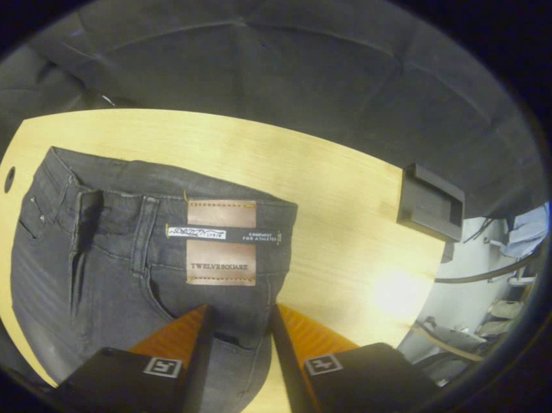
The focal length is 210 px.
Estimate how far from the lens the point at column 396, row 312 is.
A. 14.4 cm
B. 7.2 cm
A. 14.4 cm
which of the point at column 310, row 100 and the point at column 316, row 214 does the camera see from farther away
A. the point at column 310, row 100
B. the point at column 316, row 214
A. the point at column 310, row 100
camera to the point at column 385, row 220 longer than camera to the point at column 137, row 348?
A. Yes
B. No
A. Yes
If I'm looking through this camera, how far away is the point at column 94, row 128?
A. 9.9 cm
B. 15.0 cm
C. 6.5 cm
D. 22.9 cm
B. 15.0 cm
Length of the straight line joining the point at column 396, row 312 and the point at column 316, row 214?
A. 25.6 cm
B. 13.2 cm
B. 13.2 cm
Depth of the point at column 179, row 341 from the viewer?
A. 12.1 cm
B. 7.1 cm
B. 7.1 cm
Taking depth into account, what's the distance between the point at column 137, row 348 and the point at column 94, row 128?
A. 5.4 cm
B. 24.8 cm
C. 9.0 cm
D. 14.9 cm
B. 24.8 cm
